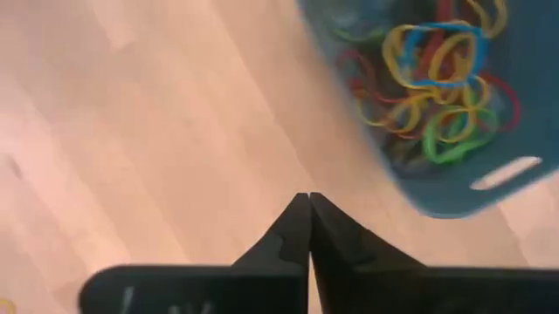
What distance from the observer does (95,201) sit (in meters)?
0.267

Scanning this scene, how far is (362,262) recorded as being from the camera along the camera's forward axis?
0.056 meters

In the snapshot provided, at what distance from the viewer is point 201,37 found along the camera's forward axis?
24.4cm

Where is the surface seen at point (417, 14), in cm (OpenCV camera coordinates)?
(11.3, -11.6, 22.9)

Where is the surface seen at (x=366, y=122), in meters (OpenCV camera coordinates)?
(0.077, -0.030, 0.251)

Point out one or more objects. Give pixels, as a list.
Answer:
- bin (454, 187)

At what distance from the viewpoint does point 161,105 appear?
25.3 cm

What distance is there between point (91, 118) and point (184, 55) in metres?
0.104

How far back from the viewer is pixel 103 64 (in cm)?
24.9

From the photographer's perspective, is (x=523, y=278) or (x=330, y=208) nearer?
(x=523, y=278)

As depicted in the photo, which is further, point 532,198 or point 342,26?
point 532,198

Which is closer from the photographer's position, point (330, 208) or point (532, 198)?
point (330, 208)

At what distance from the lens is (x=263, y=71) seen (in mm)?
248

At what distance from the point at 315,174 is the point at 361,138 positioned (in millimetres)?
52

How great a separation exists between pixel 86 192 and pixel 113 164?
0.039 metres

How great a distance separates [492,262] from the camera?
0.885 feet

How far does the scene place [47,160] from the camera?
0.860 feet

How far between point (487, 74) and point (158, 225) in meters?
0.320
